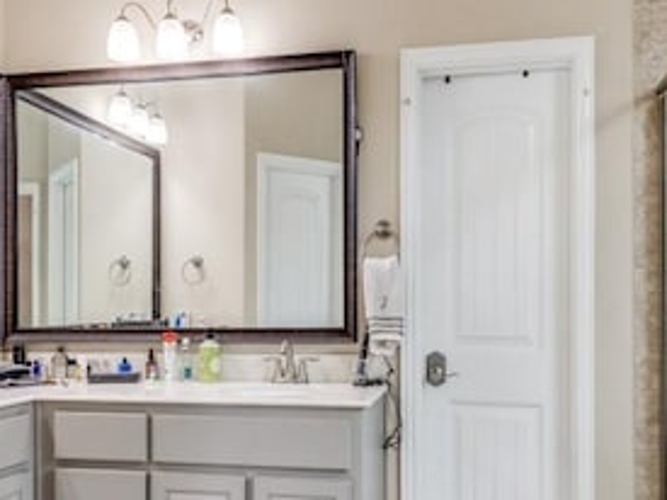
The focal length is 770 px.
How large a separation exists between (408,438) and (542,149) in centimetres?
112

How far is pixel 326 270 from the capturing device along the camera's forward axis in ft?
9.03

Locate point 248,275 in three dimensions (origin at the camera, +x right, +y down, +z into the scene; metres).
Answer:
(-0.31, 0.10, 2.81)

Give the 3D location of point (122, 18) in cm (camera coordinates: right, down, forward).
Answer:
(-79, -85, 296)

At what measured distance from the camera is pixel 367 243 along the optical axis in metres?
2.75

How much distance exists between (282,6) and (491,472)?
1868mm

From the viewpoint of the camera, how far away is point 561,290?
2.69m

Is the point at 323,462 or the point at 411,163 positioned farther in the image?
the point at 411,163

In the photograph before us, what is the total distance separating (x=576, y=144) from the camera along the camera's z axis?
2.65m

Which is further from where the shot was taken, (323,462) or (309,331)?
(309,331)

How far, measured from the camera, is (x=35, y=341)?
296cm

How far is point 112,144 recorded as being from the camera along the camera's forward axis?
117 inches

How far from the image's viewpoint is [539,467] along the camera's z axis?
8.78 feet

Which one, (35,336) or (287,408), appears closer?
(287,408)

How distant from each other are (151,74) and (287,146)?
0.61 metres

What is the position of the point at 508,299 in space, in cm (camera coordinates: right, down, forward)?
(63, 19, 274)

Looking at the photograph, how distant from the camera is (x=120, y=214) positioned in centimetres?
293

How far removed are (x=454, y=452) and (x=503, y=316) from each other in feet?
1.74

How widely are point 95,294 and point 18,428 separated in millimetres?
758

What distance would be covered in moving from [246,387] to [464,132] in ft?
3.94

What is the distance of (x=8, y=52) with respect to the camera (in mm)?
3145
